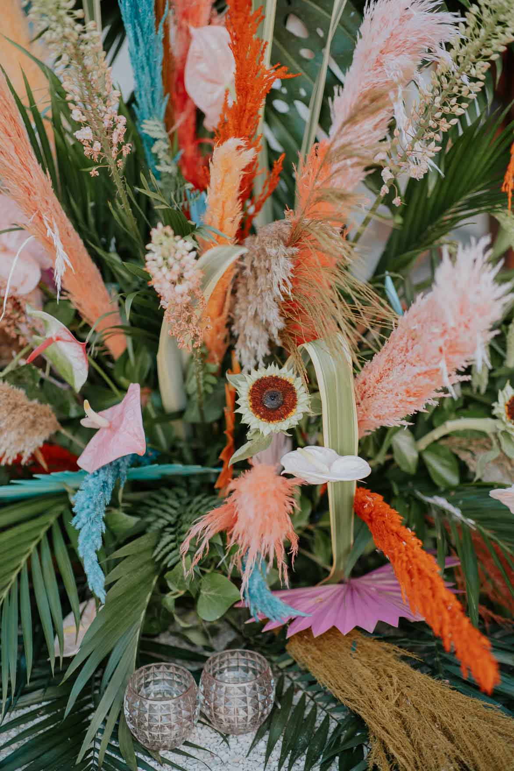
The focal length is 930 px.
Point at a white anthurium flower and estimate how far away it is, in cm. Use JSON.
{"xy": [324, 465], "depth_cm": 96.8}
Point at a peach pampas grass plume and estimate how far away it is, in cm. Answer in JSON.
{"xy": [228, 226], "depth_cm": 101.4}
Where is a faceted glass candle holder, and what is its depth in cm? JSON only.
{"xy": [161, 705], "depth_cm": 98.3}
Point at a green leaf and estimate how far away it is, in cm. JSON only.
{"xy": [337, 440], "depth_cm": 101.3}
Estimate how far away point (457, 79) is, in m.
0.933
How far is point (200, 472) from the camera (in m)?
1.177
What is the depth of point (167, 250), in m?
0.880
